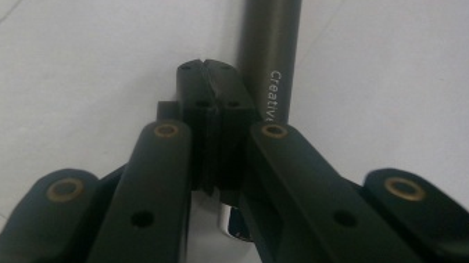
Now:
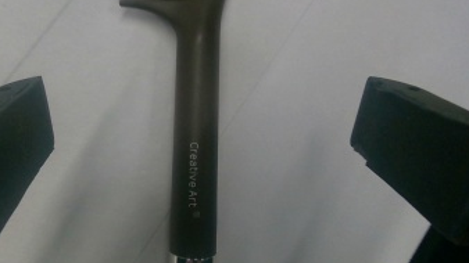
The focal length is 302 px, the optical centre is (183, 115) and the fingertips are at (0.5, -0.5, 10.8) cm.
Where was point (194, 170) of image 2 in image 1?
[274, 104]
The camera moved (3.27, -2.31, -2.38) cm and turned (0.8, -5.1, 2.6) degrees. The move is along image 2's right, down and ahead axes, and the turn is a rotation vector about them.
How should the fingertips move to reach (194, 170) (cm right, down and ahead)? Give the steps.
In image 1: (274, 104)
Lens distortion: small
Without the rotation = (274, 104) rotated by (-0.8, 5.1, -2.6) degrees = (304, 103)
Parallax in x = 304 - 194 = 110 px
Pixels from centre = 304 - 183 = 121 px
Depth = (focal length * move right - pixels from centre * move ahead) / parallax = (302 * 3.27 - 121 * (-2.38)) / 110 = (987.54 - (-287.98)) / 110 = 1275.52 / 110 = 11.6 cm
Right of the camera = (x - centre x) * depth / focal length = (194 - 183) * 11.6 / 302 = 0.4 cm
Down from the camera = (y - centre y) * depth / focal length = (170 - 115) * 11.6 / 302 = 2.1 cm
Offset = (right, down, depth) - fingertips = (0.4, 2.1, 11.6) - (0.5, -0.5, 10.8) = (-0.1, 2.6, 0.8) cm
Is that point where the fingertips would close? no
